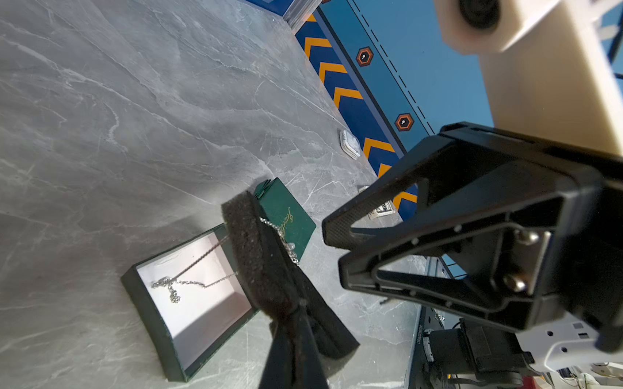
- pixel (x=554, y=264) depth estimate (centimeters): 10.0
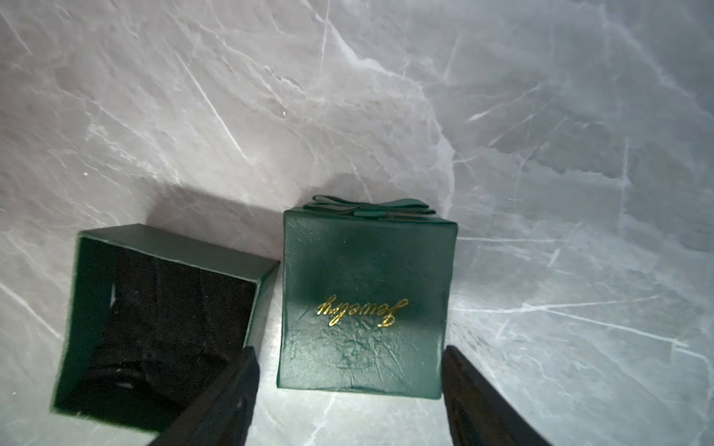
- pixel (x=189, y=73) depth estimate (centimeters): 13.5
